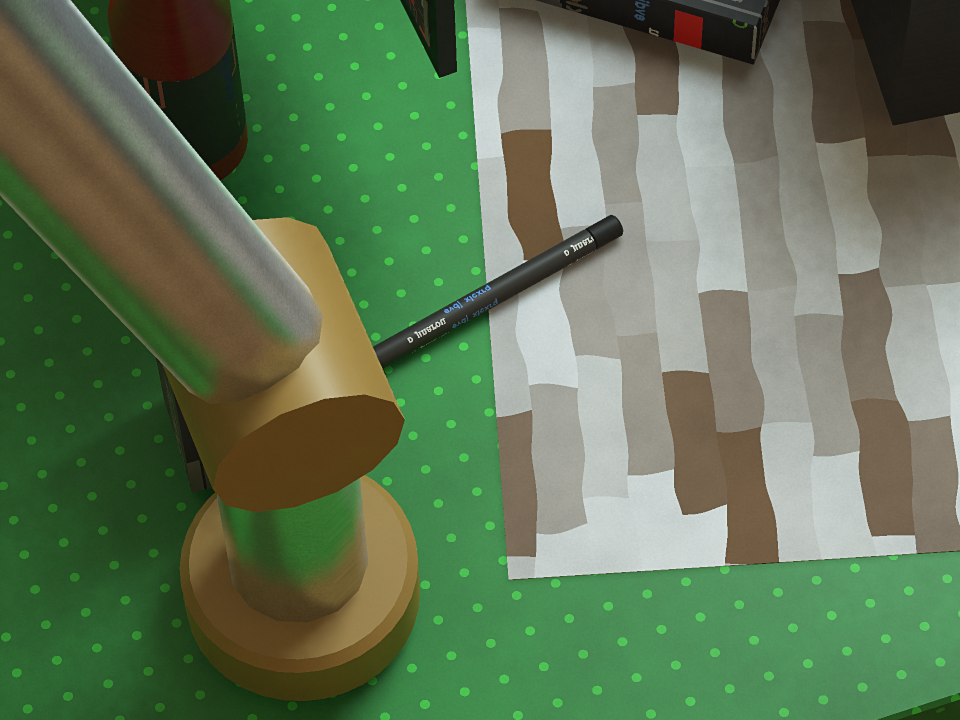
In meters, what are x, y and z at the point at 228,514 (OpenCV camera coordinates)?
(-0.095, 0.058, 1.366)

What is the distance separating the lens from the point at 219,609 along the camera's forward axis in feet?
4.68

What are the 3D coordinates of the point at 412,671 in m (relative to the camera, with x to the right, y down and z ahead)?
(-0.027, 0.125, 1.451)

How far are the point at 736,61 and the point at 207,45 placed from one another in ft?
0.82

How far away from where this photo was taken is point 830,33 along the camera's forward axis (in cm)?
159.9

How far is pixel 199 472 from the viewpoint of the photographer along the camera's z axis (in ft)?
4.85

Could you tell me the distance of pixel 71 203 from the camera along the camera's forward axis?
111.5 centimetres

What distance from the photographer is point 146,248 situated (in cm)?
115.1

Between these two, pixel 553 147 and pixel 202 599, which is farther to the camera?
pixel 553 147

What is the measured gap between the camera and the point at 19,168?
1.09 metres

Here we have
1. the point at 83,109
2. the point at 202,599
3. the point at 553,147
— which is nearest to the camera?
the point at 83,109

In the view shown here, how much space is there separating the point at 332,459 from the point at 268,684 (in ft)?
0.56

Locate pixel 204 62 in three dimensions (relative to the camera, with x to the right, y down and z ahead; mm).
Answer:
(-113, -122, 1489)

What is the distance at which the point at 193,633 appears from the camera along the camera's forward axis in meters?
1.45

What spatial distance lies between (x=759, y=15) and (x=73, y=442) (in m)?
0.35

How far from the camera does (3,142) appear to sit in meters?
1.07

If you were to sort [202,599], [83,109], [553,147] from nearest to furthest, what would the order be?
1. [83,109]
2. [202,599]
3. [553,147]

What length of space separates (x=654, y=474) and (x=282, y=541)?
0.645 feet

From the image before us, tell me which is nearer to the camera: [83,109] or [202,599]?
[83,109]

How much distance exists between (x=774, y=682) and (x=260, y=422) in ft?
0.96

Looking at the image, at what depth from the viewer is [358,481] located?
1.37m

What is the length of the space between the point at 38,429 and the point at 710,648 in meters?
0.29
